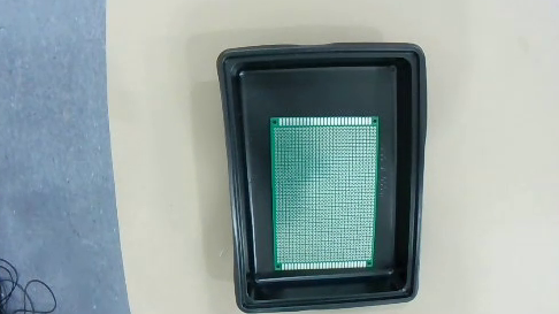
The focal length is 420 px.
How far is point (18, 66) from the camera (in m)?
1.10
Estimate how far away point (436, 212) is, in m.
0.31
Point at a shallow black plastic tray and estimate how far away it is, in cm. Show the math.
Location: (331, 79)
Opposite edges: (230, 180), (422, 171)
Apparent span = √((422 − 230)² + (180 − 171)²) = 192 px
True span ≈ 13.4 cm
Depth = focal length × true span ÷ apparent span = 420 × 13.4 ÷ 192 = 29.3 cm
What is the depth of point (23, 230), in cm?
127.5
